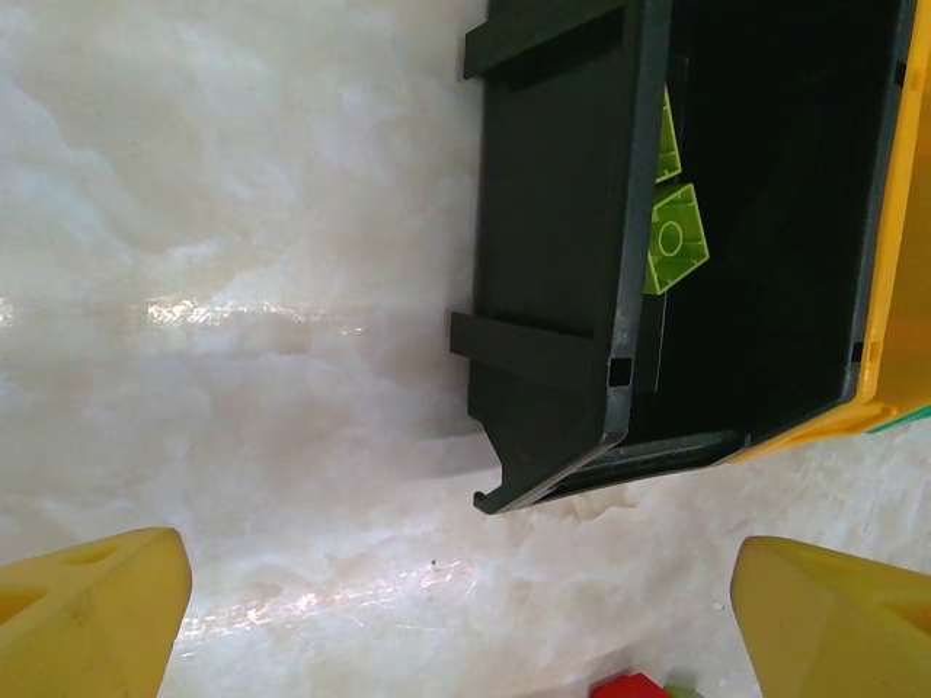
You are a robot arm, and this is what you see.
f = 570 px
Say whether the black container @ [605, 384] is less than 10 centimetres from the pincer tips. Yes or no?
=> yes
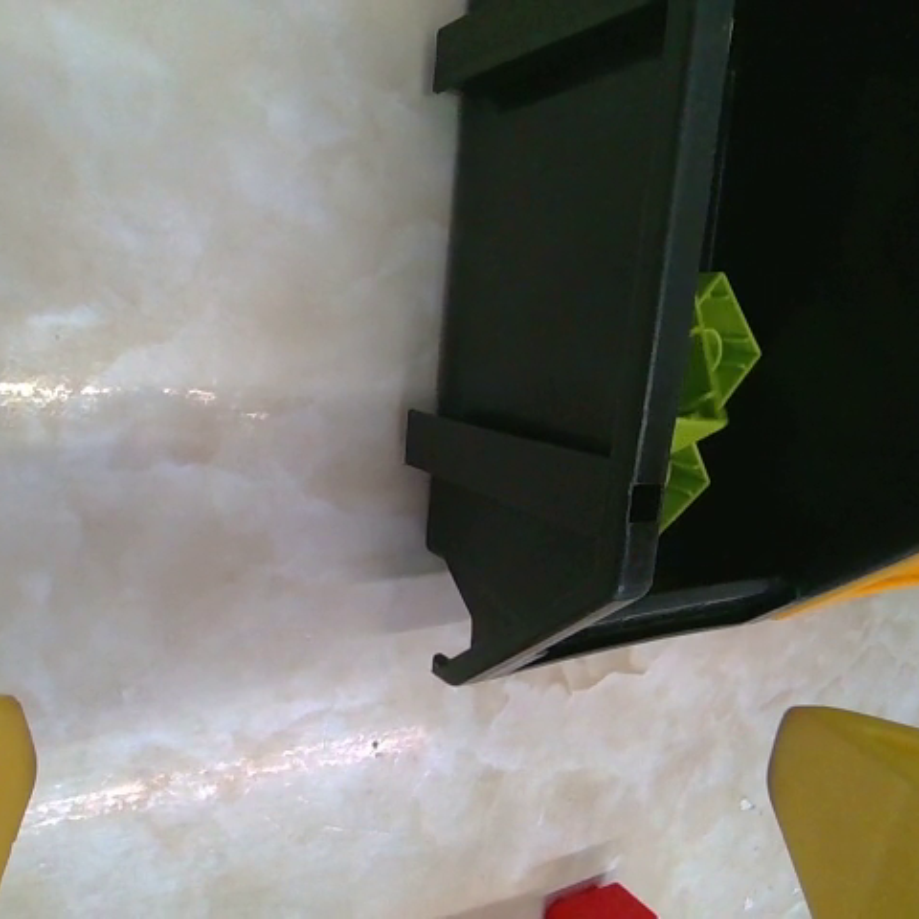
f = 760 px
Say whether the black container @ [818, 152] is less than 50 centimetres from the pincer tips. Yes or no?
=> yes
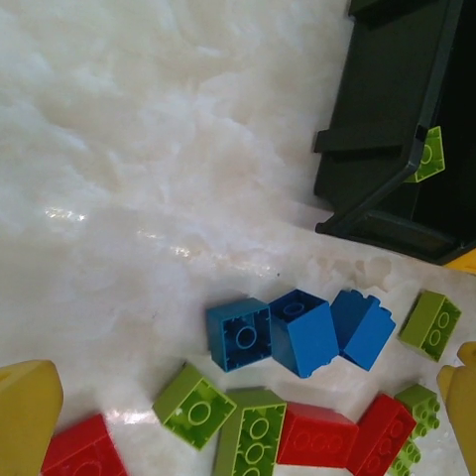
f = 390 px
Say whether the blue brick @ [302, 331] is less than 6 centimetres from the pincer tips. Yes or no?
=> no
